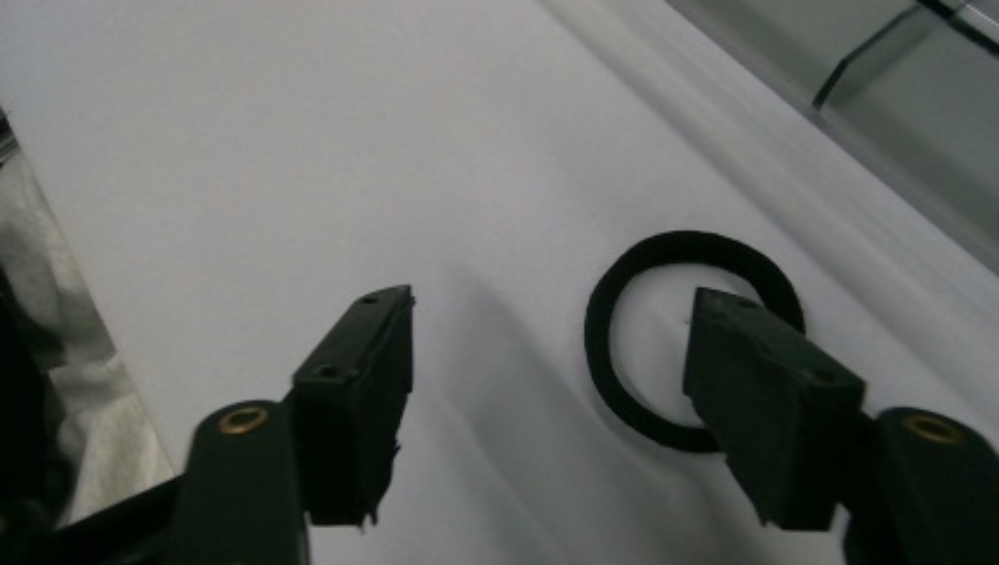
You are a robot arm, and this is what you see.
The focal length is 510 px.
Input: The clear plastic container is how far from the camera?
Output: 11.7 centimetres
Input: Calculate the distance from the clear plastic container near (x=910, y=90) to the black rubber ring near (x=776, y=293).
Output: 5.8 centimetres
